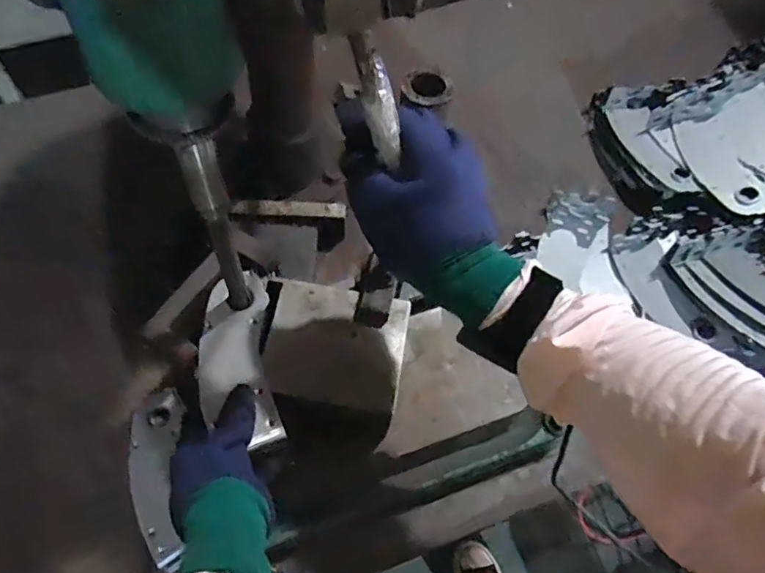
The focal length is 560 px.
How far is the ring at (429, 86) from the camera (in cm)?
79.8
